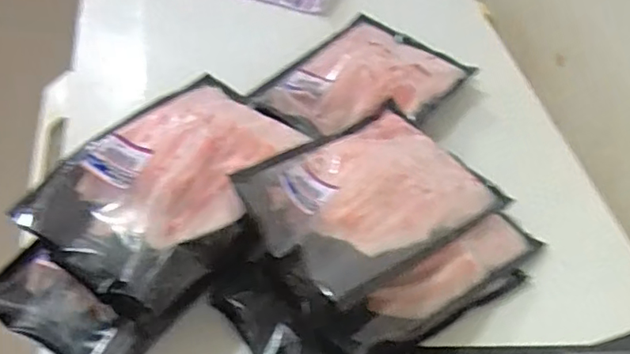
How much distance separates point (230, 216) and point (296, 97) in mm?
231

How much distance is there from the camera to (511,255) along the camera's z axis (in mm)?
621

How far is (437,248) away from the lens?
562 millimetres

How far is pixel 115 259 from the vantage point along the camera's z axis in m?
0.50

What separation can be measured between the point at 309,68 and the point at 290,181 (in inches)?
8.86

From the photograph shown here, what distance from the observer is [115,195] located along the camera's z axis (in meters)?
0.54

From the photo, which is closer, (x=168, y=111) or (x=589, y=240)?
(x=168, y=111)

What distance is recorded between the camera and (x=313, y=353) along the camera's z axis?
0.52m

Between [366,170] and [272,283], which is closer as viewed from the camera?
[272,283]

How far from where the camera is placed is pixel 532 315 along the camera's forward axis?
597 mm

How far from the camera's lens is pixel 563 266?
639 millimetres

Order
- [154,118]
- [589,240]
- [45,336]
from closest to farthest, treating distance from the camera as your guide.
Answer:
[45,336] → [154,118] → [589,240]

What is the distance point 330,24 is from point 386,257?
19.83 inches

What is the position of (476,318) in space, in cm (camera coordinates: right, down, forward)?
(16.3, 14.4, 58.3)

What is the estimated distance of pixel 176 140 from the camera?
0.56m

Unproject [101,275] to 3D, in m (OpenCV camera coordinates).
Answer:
(-0.185, 0.085, 0.498)

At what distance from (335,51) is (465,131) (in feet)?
0.67

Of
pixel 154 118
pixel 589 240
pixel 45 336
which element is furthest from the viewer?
pixel 589 240

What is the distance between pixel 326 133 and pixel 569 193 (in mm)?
317

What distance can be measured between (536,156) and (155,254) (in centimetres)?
51.2

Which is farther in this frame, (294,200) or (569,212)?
(569,212)

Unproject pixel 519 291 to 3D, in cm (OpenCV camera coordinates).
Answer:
(21.8, 12.2, 61.1)

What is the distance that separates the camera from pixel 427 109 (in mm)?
738
